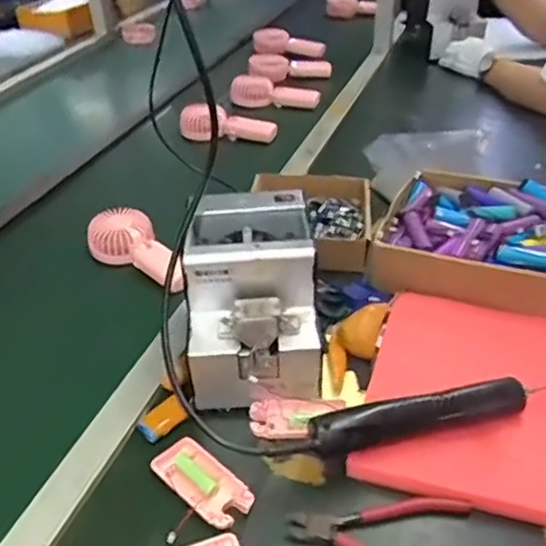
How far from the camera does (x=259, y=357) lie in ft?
1.85

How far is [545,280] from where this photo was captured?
645 millimetres

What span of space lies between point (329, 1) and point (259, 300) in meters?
1.26

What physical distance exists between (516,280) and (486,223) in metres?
0.08

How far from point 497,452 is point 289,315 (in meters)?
0.22

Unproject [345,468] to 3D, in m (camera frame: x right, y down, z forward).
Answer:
(0.064, 0.172, 0.538)

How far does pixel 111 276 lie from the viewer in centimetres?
77.3

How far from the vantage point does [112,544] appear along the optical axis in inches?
18.79

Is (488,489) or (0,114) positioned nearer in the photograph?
(488,489)

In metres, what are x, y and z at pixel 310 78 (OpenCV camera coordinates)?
(0.075, -0.398, 1.292)

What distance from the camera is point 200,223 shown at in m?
0.63

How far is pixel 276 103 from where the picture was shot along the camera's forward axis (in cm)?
119.5

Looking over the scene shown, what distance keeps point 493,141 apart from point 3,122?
1189mm

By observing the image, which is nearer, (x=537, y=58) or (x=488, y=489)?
(x=488, y=489)

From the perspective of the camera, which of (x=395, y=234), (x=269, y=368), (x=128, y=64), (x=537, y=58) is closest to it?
(x=269, y=368)

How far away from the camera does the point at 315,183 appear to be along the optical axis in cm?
83.9

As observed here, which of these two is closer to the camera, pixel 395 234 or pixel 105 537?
pixel 105 537

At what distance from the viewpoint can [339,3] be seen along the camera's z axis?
1.60 metres

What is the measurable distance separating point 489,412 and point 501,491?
0.239ft

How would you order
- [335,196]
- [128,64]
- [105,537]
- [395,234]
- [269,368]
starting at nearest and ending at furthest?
1. [105,537]
2. [269,368]
3. [395,234]
4. [335,196]
5. [128,64]

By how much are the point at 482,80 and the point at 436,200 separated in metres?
0.56

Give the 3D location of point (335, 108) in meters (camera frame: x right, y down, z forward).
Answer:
(0.127, -0.336, 1.294)

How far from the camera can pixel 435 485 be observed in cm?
51.2
